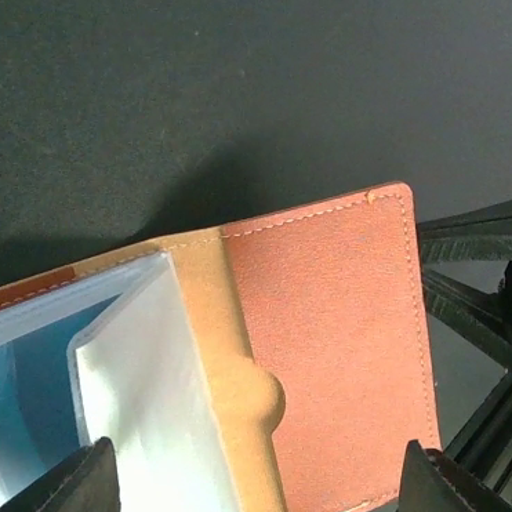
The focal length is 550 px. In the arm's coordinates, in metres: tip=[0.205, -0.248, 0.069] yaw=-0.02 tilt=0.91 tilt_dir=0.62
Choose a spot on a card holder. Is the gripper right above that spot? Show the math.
Card holder: pixel (315, 283)
Where the gripper would land: (151, 443)
Error right in the image ≈ 0.051 m
Error up in the image ≈ 0.037 m
Image right, in the arm's axes = (cos(yaw), sin(yaw)) = (cos(-0.02), sin(-0.02)) = (1.000, -0.020)
Image up, in the arm's axes = (-sin(yaw), cos(yaw)) = (0.020, 1.000)
Move = error right * image right + error up * image up = 0.051 * (1.000, -0.020) + 0.037 * (0.020, 1.000) = (0.052, 0.036) m
New position = tip + move = (0.205, -0.248) + (0.052, 0.036) = (0.257, -0.212) m
Length of the move = sqrt(0.052^2 + 0.036^2) = 0.063 m
Lined up (within 0.02 m)? 0.063 >= 0.02, so no
